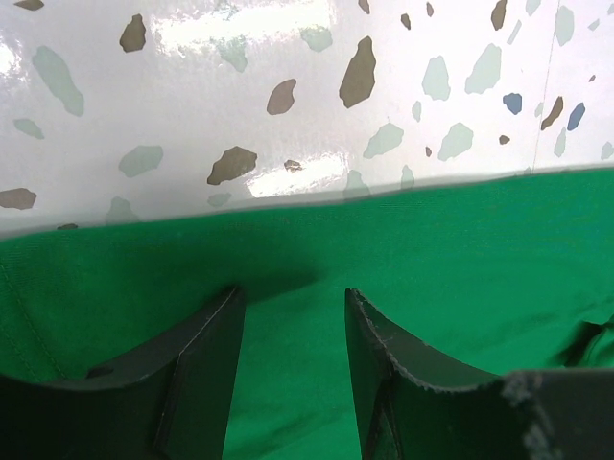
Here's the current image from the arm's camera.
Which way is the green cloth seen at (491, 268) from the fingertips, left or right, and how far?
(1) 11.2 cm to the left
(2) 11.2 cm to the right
(2) 11.2 cm to the right
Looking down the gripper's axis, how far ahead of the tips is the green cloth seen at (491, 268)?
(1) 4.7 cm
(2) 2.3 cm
(1) 4.7 cm
